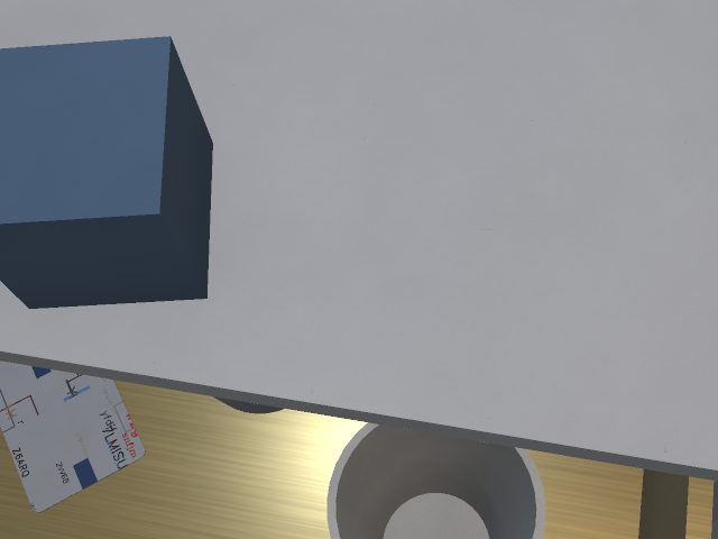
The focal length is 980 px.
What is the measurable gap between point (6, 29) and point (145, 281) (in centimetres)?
13.7

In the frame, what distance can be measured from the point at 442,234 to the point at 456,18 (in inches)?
3.55

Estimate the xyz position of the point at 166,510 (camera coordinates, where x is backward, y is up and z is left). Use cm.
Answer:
(-42.2, -10.4, 8.3)

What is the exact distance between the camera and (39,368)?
45.3cm

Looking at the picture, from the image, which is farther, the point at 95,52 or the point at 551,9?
the point at 551,9

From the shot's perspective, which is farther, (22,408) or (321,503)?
(22,408)

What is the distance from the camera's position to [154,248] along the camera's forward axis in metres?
0.290

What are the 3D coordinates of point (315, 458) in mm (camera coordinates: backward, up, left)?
(-426, -83, 19)

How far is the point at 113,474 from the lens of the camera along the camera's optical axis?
43.0cm

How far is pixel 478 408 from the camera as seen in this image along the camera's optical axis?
0.993 feet

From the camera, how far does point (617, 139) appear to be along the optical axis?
338 mm

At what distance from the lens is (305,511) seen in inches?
16.43

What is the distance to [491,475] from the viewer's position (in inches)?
14.34

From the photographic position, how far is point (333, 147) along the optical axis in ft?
1.135

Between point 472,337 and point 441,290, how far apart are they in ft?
0.063

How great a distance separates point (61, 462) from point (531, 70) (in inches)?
10.36

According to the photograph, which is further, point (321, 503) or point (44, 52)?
point (321, 503)
